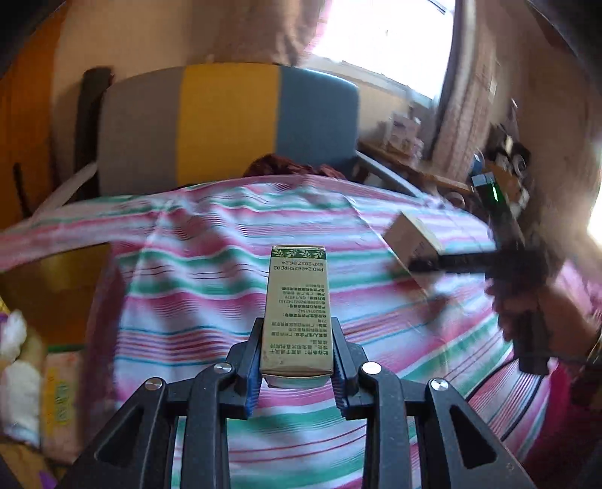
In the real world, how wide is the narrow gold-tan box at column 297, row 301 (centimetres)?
2.9 centimetres
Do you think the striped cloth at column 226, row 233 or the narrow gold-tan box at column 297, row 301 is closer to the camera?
the narrow gold-tan box
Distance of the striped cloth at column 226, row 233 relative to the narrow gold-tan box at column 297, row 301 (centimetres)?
19.8 centimetres
